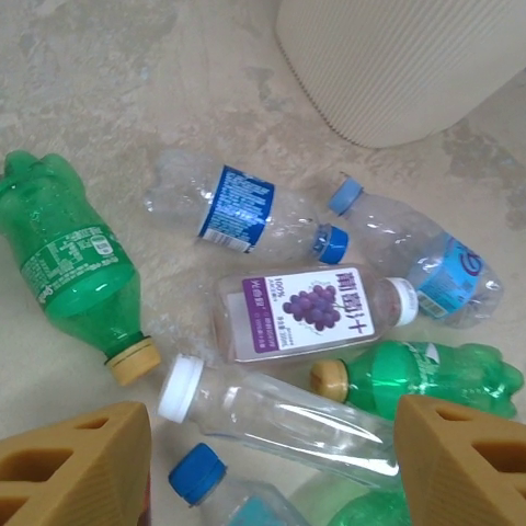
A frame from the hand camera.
Question: Identify the one closer to the camera: the white cap at 181,388 or the grape-label bottle at 308,316.
Answer: white cap

Question: I'm wondering whether the green bottle at 67,264 is less wide than 4 centimetres. Reply YES or NO.
Answer: NO

Question: longest dimension the green bottle at 67,264
(Unit: cm) Digits only.
Answer: 15.8

